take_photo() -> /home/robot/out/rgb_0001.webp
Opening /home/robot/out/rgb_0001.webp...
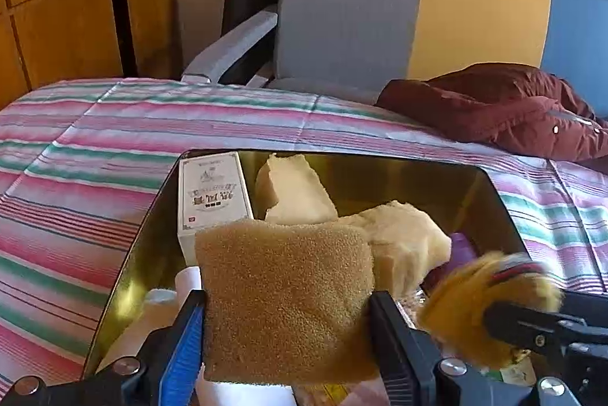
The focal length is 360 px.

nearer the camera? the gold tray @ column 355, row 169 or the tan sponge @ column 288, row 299 the tan sponge
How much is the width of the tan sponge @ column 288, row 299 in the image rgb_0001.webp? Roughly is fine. 52 mm
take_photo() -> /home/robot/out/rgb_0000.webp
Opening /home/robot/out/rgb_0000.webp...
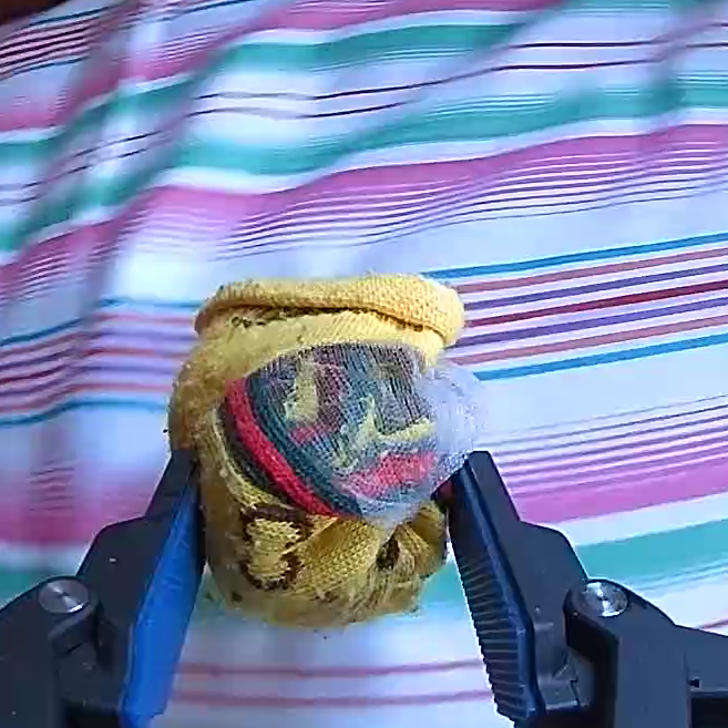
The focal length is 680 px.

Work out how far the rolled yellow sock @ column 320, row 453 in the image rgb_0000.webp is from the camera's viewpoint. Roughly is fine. 97 mm
